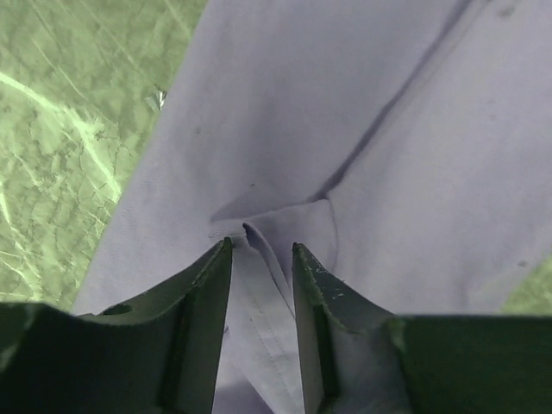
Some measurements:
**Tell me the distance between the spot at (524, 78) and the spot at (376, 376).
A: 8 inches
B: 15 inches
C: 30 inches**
A

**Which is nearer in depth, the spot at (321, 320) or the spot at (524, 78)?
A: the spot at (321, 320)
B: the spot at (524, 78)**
A

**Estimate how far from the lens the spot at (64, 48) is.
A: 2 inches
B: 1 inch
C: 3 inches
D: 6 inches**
D

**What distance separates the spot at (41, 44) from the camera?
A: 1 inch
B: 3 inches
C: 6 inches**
C

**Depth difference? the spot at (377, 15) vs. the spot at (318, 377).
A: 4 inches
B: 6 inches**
A

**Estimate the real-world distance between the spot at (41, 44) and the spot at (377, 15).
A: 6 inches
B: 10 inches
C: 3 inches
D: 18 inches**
A

